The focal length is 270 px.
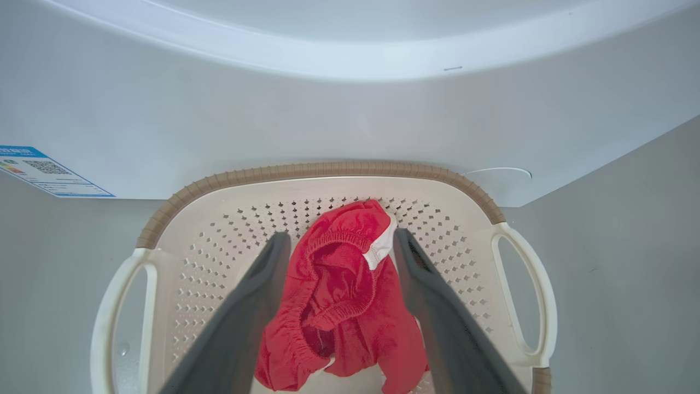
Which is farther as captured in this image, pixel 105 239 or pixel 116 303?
pixel 105 239

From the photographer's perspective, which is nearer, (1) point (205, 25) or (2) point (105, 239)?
(1) point (205, 25)

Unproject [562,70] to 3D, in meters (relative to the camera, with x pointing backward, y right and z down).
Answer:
(-0.154, 0.126, -0.071)

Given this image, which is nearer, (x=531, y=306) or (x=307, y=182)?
(x=307, y=182)

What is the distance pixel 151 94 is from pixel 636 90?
12.12 inches

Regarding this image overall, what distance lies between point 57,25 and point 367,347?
0.307 meters

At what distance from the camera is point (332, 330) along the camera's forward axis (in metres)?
0.254

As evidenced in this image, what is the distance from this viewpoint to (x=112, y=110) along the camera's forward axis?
0.154 meters

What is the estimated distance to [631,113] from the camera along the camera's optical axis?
198mm

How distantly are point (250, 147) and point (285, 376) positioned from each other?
0.209 metres

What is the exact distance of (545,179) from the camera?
314 mm

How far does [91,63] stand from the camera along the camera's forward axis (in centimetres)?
12.4

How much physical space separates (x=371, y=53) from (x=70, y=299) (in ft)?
1.288

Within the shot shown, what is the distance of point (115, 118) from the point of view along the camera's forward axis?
0.161 metres

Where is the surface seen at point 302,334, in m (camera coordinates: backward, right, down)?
(-0.246, -0.044, 0.132)

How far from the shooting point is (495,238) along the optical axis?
23.0 centimetres

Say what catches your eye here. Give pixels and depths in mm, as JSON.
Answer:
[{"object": "blue label sticker", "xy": [50, 173], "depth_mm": 211}]

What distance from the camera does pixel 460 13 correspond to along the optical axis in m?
0.134
